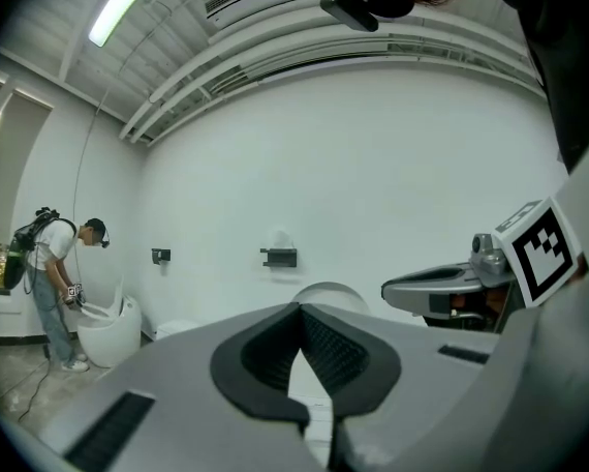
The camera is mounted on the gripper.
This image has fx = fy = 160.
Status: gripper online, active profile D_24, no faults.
**Question:** Report the depth value at point <216, 158>. Give it in mm.
**Answer:** The depth is 1110 mm.

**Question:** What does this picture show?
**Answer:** A wide-angle view past a grey gripper with black fingers shows a white-walled room with toilets, dark wall-mounted holders and a person in a cap leaning over a toilet on the left.

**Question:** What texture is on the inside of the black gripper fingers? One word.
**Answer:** Ridged

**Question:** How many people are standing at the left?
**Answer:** There is one person standing at the left.

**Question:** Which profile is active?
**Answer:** The active profile is D_24.

**Question:** Looking at this photo, what's the depth of point <209, 203>? Give it in mm.
**Answer:** The depth is 1067 mm.

